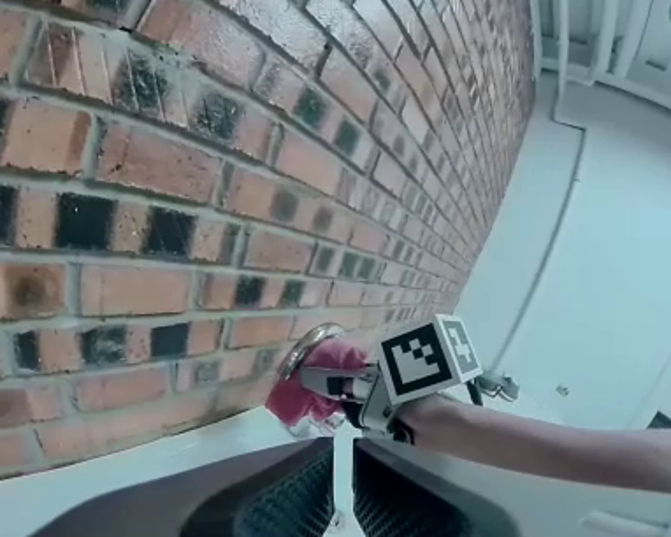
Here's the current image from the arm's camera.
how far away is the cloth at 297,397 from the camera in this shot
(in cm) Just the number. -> 31.4
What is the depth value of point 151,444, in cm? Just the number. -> 26.6
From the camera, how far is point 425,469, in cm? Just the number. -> 6.9
